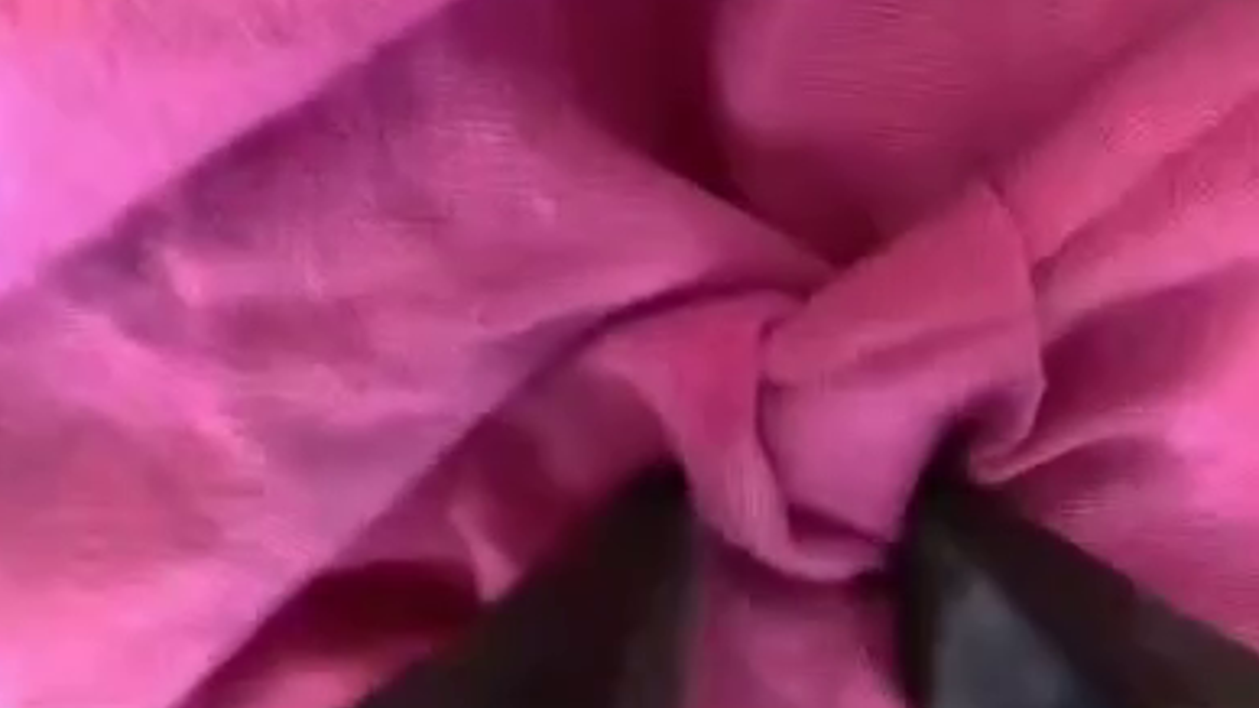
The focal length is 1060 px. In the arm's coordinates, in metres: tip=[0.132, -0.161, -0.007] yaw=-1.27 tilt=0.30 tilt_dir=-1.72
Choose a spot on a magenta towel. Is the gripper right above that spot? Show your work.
Magenta towel: pixel (637, 290)
Where the gripper would land: (801, 514)
Gap right in the picture ≈ -0.016 m
Gap up in the picture ≈ 0.028 m
Picture right, in the arm's axes = (cos(yaw), sin(yaw)) = (cos(-1.27), sin(-1.27)) = (0.296, -0.955)
Picture up, in the arm's axes = (-sin(yaw), cos(yaw)) = (0.955, 0.296)
Move = gap right * picture right + gap up * picture up = -0.016 * (0.296, -0.955) + 0.028 * (0.955, 0.296) = (0.022, 0.024) m
New position = tip + move = (0.132, -0.161) + (0.022, 0.024) = (0.154, -0.137) m
Length of the move = sqrt(0.022^2 + 0.024^2) = 0.033 m
Lined up (within 0.02 m)? 0.033 >= 0.02, so no
